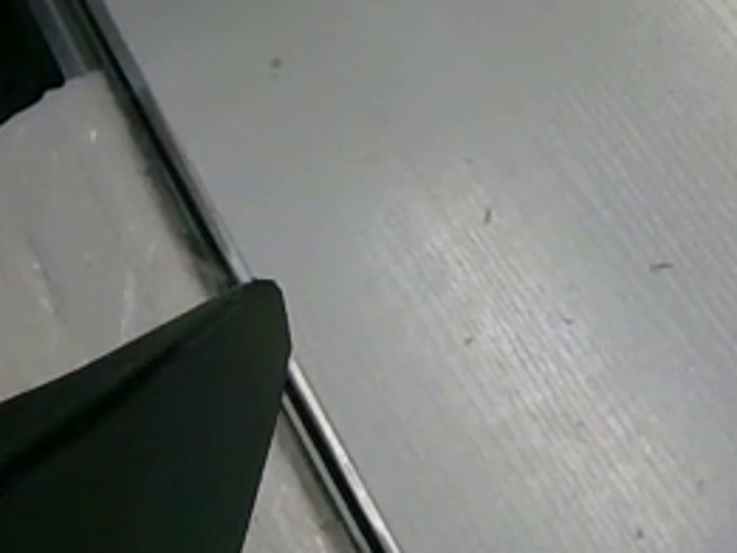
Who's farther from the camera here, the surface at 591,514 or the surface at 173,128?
Comparing the surface at 173,128 and the surface at 591,514, the more distant object is the surface at 173,128.

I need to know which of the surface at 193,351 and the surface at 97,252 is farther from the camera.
Of the surface at 193,351 and the surface at 97,252, the one sitting further away is the surface at 97,252.

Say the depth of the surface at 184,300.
Judging by eye, the surface at 184,300 is 38.9cm from the camera.

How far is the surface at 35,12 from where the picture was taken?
The estimated depth of the surface at 35,12 from the camera is 45.8cm.

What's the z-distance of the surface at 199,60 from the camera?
The z-distance from the camera to the surface at 199,60 is 41.8cm.

